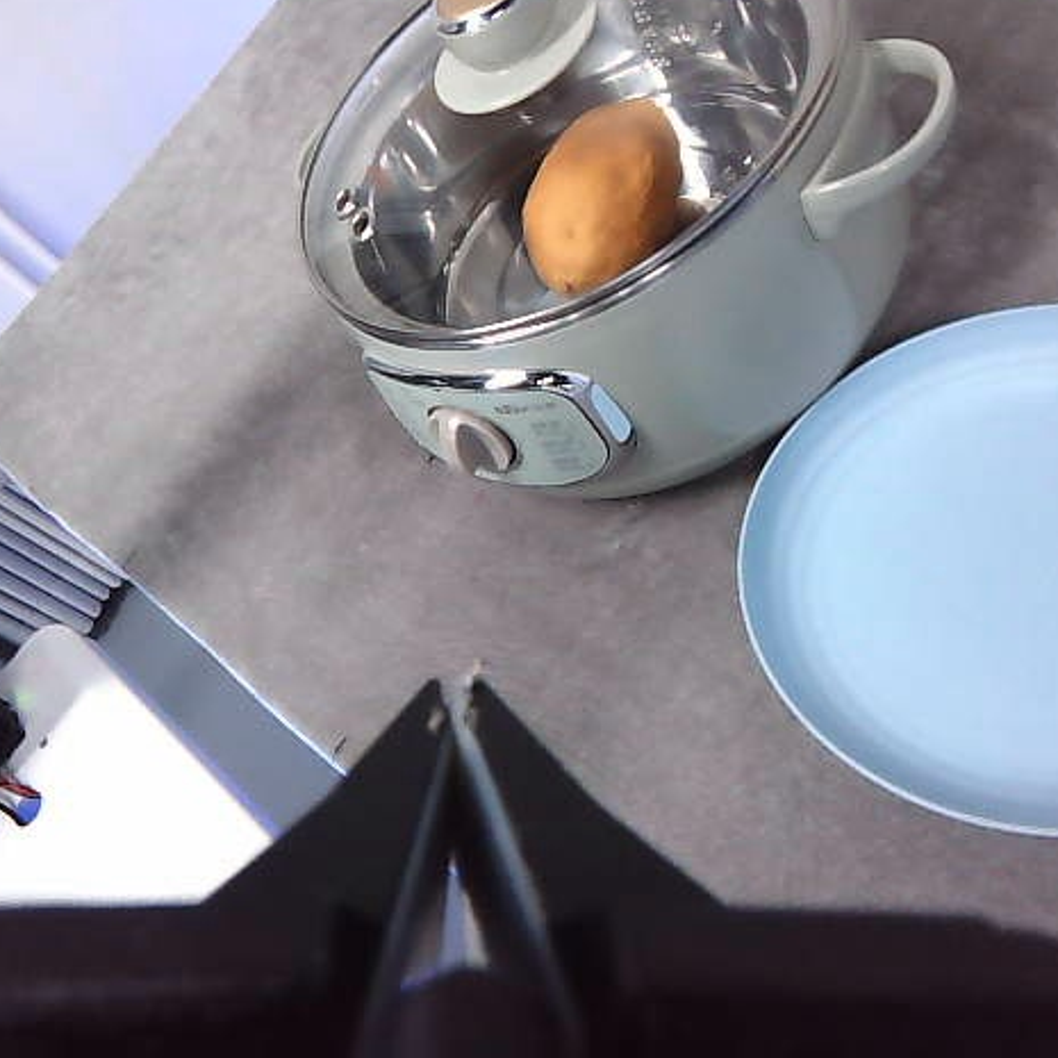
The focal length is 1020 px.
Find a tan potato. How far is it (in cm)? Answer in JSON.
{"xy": [601, 205], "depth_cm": 43.8}
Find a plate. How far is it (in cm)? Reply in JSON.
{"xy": [954, 529], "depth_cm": 38.9}
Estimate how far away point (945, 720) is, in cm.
35.8
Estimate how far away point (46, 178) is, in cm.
141.0
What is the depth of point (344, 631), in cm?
51.8
